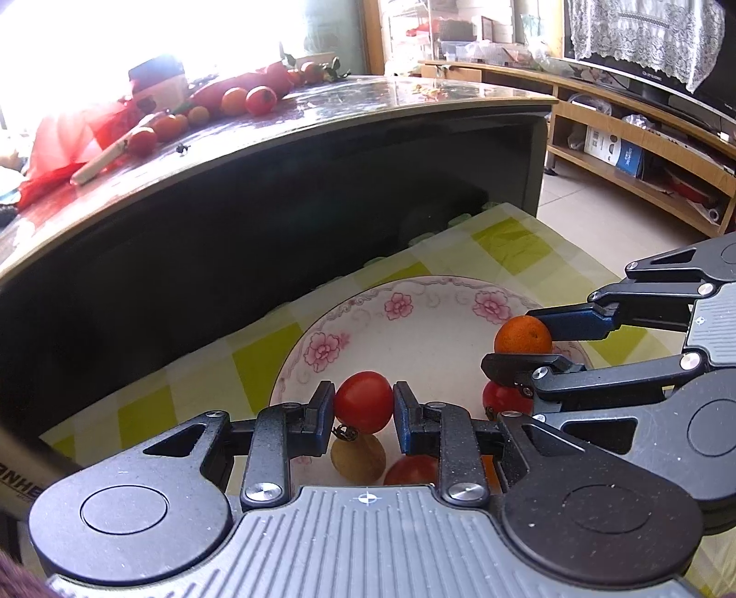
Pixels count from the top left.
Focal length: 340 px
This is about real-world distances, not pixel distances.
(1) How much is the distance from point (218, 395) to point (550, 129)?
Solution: 131.5cm.
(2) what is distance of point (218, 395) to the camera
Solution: 21.9cm.
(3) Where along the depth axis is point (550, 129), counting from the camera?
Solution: 99.8cm.
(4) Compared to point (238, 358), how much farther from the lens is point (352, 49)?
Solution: 191.0cm.
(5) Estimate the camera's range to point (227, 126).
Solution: 24.6cm.
